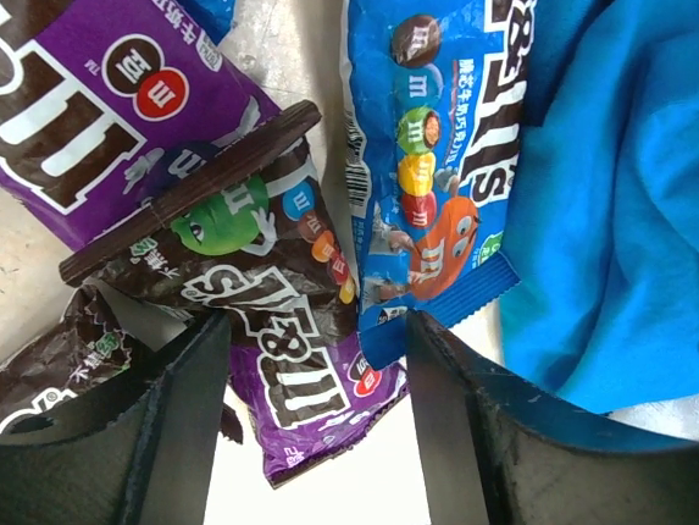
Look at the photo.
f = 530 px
Operator: If you stood in front of the camera looking at it, would the purple packet at x=229, y=247 be on your right?
Robot: Yes.
Operator: To shove the purple packet at x=229, y=247 toward the middle of the image, which side of it do you press on, left or right?
Robot: Left.
